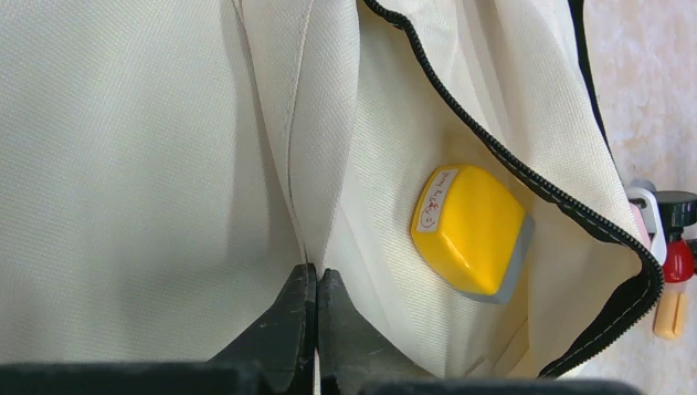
Seen from the camera, the spot at pixel (692, 269) lies at a depth of 43.2 centimeters.
The estimated depth of the spot at pixel (510, 293) from the camera is 20.1 centimeters.
The nearer to the camera, of the spot at pixel (246, 32) and the spot at pixel (70, 318), is the spot at pixel (70, 318).
The camera's distance to the spot at pixel (456, 208) comes out to 18.3 centimeters.
The depth of the spot at pixel (211, 209) is 14.1 centimeters.
Relative to the camera, the spot at pixel (552, 336) sits at a depth of 19.3 centimeters.
